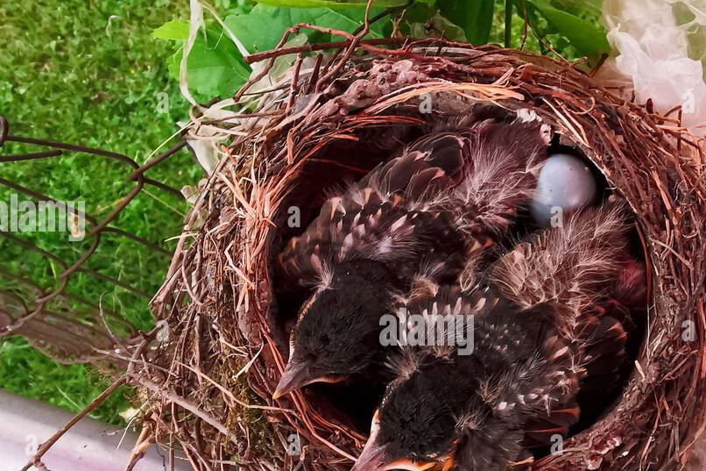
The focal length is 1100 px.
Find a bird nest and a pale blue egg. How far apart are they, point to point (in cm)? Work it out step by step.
Bird nest: at (329, 424), depth ≈ 31.3 cm
Pale blue egg: at (563, 188), depth ≈ 31.1 cm
Offset in the image plane ≈ 9.4 cm
Depth offset = 31.3 - 31.1 = 0.2 cm
Distance = sqrt(offset in the image plane^2 + depth offset^2) = sqrt(9.4^2 + 0.2^2) = 9.4 cm
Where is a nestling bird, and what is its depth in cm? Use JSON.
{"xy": [513, 354], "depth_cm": 29.3}
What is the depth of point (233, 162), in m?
0.31
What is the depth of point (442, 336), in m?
0.30
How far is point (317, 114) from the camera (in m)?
0.30
